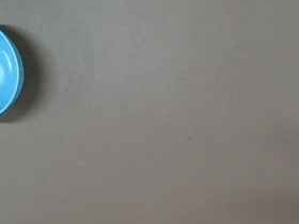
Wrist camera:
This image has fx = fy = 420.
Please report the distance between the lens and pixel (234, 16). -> 57.6 cm
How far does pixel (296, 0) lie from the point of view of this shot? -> 56.2 cm
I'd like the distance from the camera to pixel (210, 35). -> 58.2 cm
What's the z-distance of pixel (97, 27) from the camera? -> 60.5 cm
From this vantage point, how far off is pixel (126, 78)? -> 60.3 cm
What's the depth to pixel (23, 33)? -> 62.2 cm
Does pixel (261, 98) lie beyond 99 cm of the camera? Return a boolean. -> false
